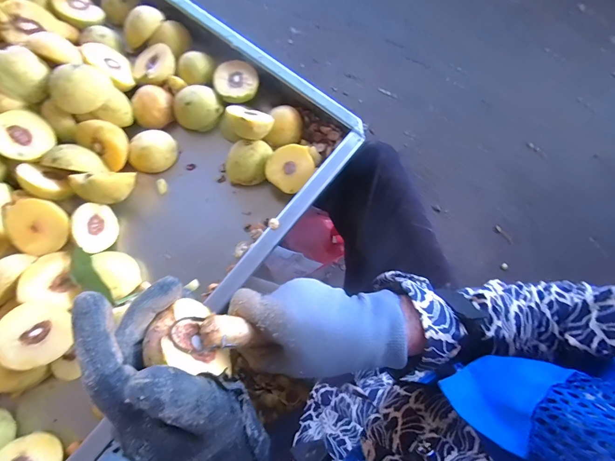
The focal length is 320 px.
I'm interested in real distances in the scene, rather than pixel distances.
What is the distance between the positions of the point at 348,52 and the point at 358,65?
0.053 meters

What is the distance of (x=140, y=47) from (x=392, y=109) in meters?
0.670

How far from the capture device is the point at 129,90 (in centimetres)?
48.3

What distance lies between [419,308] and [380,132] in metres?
0.791

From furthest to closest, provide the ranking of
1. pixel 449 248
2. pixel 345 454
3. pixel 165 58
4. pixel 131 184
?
pixel 449 248, pixel 165 58, pixel 131 184, pixel 345 454

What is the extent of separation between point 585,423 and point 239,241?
37.7cm

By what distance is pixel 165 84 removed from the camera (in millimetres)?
488

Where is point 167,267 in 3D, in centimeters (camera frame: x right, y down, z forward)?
(-18.9, 5.1, 43.4)

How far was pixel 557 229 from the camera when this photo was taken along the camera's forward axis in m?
0.851

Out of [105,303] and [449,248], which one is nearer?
[105,303]

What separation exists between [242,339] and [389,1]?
3.932 feet

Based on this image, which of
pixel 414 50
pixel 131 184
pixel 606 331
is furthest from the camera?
pixel 414 50

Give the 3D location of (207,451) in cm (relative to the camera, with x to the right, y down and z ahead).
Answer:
(-5.9, 13.0, 18.9)

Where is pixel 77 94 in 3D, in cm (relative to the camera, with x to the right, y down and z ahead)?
(-29.2, -17.2, 40.8)

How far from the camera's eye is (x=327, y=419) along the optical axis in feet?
1.312

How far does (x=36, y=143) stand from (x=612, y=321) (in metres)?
0.634

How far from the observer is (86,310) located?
0.577 ft

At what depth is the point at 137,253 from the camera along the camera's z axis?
0.439 meters

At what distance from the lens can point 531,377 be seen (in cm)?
21.1

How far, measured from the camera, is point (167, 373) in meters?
0.165

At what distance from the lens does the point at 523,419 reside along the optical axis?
0.187 meters

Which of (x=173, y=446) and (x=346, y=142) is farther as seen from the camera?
(x=346, y=142)

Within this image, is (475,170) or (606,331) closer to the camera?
(606,331)
